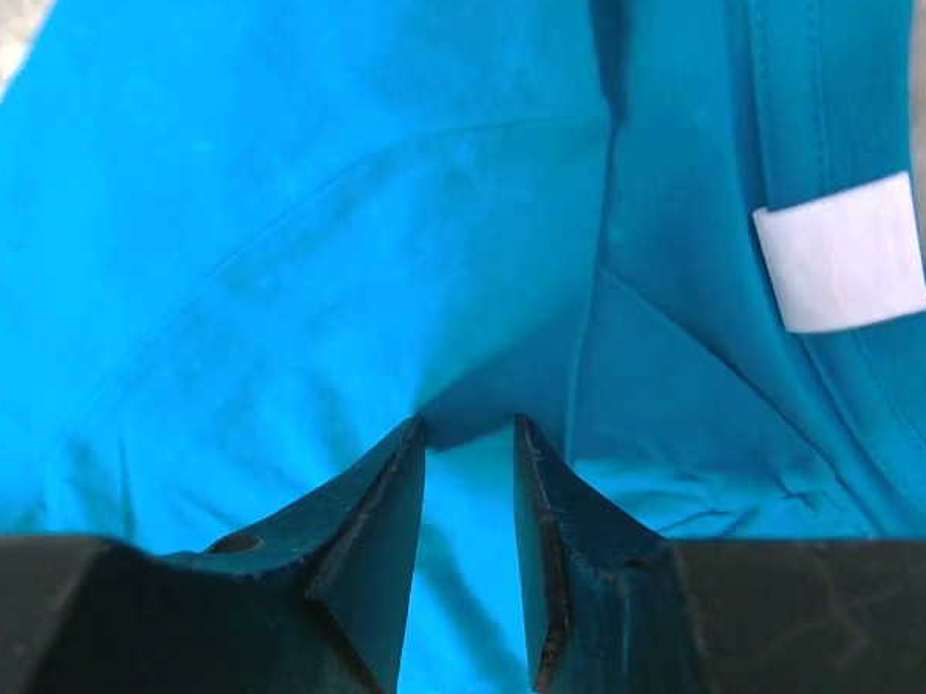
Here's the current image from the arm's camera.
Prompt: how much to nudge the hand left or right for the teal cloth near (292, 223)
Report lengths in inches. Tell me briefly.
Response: Just about 1.5 inches to the left.

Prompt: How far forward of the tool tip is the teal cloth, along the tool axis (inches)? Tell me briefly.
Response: 1.2 inches more.

